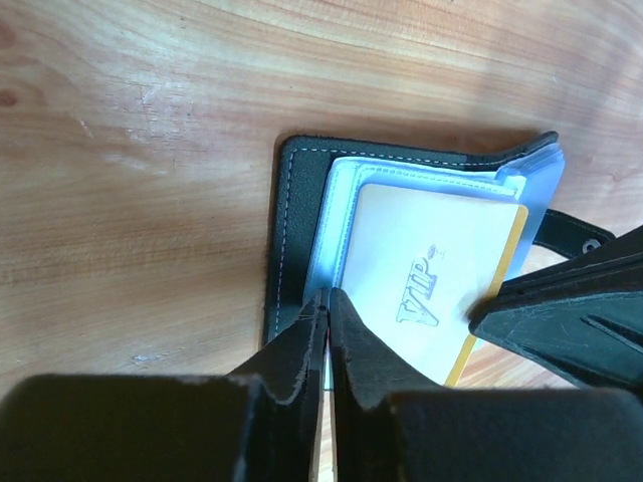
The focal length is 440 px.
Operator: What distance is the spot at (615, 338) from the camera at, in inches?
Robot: 5.8 inches
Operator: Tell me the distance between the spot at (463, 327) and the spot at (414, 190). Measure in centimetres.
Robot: 5.7 centimetres
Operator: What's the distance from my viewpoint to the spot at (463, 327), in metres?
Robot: 0.158 metres
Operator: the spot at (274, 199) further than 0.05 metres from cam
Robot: yes
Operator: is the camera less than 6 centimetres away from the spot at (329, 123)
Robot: no
